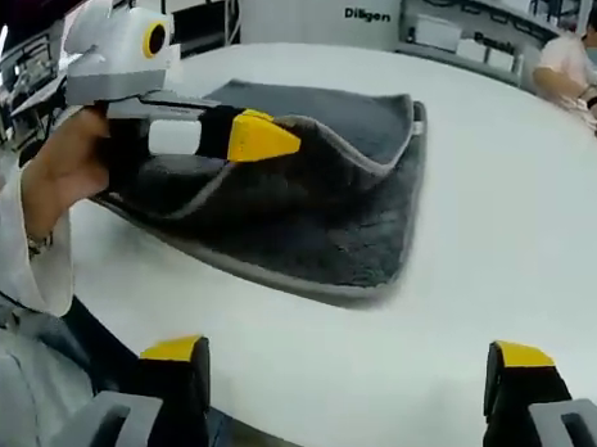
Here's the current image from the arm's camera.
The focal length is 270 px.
what's the gap in depth from the grey towel at [299, 189] to pixel [415, 58]
In centimeters, please. No need to be exact. Number only. 64
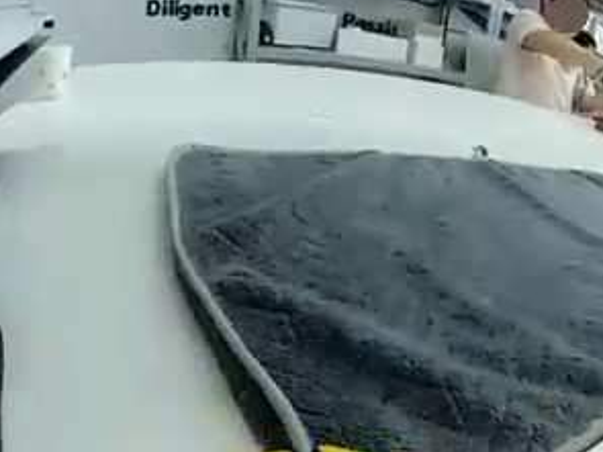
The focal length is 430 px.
what's the gap in depth from pixel [565, 84] to pixel [80, 23]
In centimeters, please. No need to be exact. Number only. 76
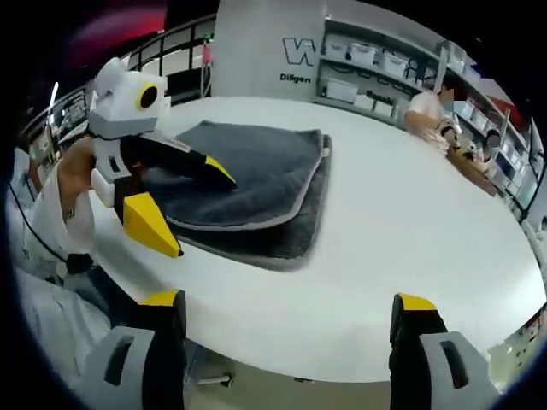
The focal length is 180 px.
what's the gap in depth from pixel [197, 334] to the white round table at [410, 221]
In centimeters, please. No need to be exact. Number only. 12
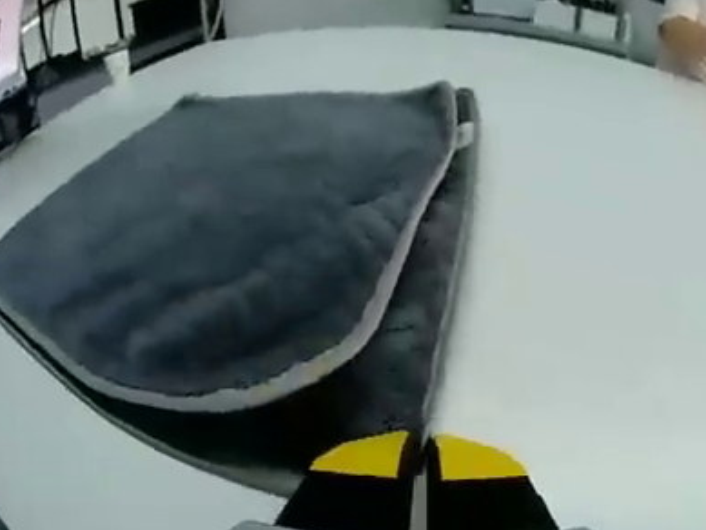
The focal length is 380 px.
what's the gap in depth from the dark grey towel at [224, 244] to pixel [349, 118]
In centimeters, please. No need to be exact. Number only. 12
